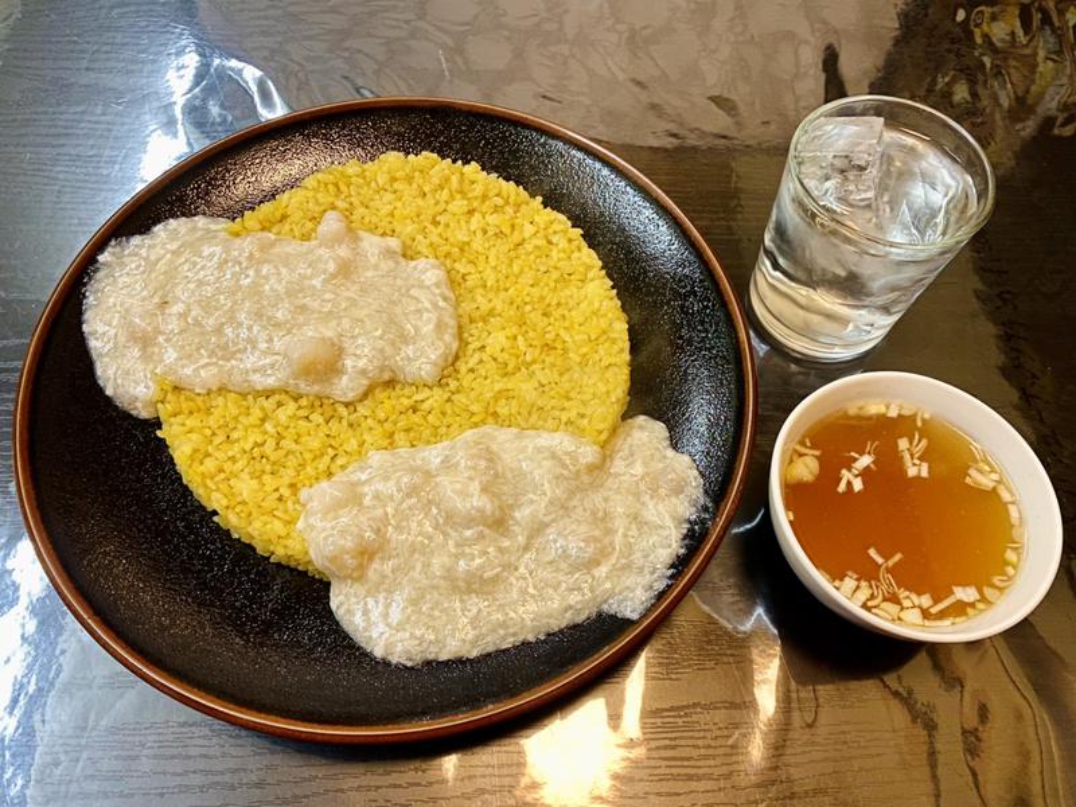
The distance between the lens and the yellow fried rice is 18 inches.
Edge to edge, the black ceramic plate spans 10 inches.
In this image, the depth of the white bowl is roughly 18 inches.
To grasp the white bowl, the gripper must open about 4 inches.
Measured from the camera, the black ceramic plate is 17 inches away.
